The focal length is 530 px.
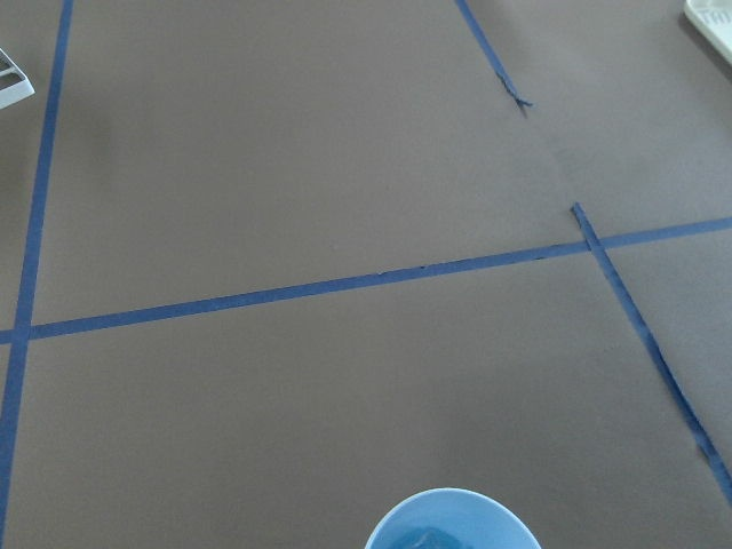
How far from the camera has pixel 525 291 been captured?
14.74 inches

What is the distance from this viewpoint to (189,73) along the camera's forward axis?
18.95 inches

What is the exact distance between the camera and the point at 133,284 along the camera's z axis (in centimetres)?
35.7

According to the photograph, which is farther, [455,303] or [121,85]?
[121,85]

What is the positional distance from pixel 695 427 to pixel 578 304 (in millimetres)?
102

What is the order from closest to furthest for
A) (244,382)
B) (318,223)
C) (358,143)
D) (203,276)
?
1. (244,382)
2. (203,276)
3. (318,223)
4. (358,143)

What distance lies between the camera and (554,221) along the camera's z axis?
1.350ft

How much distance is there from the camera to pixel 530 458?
31.0 centimetres

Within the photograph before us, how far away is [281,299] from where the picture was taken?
1.176ft

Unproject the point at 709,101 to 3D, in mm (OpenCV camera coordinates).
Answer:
(329, -169, 507)

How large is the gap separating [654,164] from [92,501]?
18.90 inches

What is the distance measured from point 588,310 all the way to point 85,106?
1.422 ft

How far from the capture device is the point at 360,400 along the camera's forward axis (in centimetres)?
32.3

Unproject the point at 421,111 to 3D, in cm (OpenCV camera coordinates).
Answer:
(4.9, -14.8, 47.3)

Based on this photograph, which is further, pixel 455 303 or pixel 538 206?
pixel 538 206

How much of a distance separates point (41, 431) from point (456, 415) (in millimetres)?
240

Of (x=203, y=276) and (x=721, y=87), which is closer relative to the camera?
(x=203, y=276)

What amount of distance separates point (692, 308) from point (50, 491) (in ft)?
1.380

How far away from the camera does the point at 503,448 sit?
31.2 cm

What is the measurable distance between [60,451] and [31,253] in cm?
14.6

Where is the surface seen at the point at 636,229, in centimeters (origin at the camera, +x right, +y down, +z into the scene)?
(20.9, -3.7, 41.2)

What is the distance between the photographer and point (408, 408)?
322 millimetres

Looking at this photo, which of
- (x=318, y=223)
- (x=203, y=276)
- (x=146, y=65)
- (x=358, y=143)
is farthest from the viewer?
(x=146, y=65)
